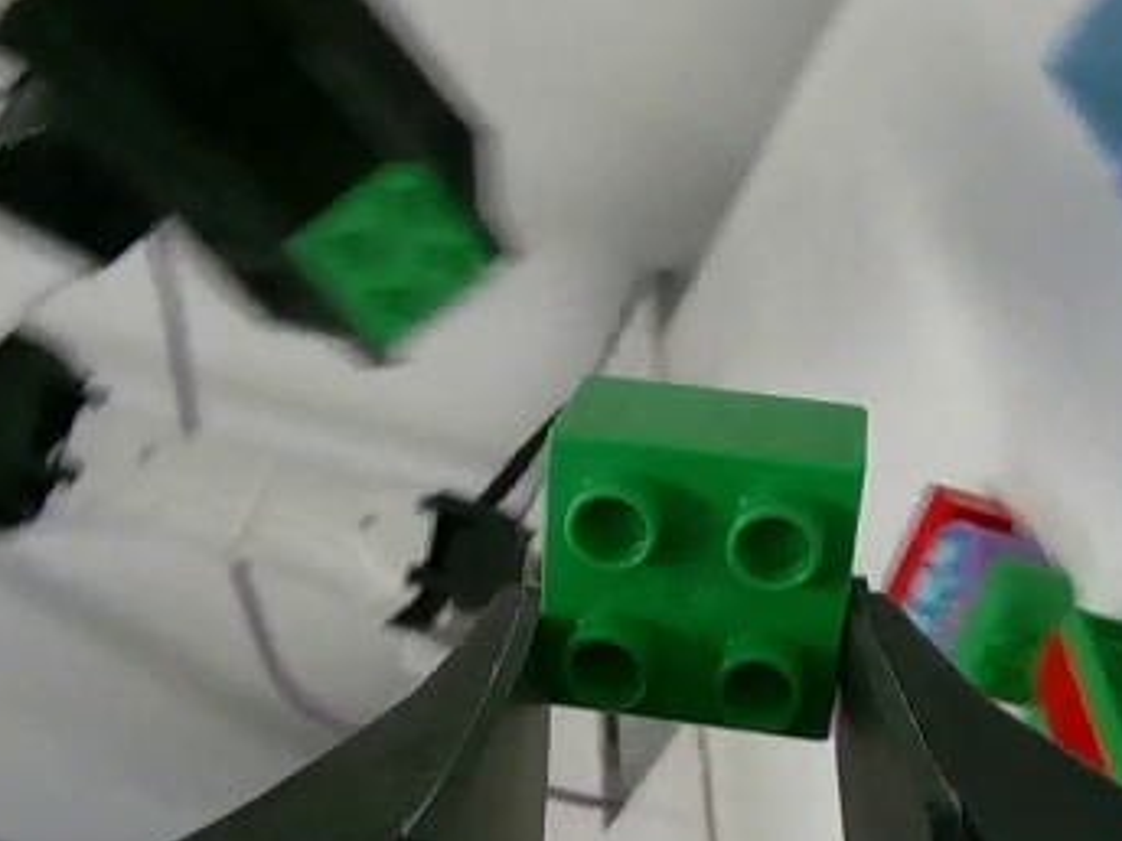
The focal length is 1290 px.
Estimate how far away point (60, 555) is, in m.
1.192
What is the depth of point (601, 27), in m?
0.913
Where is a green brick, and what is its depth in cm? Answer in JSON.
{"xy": [702, 506], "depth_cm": 12.5}
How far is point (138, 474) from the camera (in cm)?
64.7
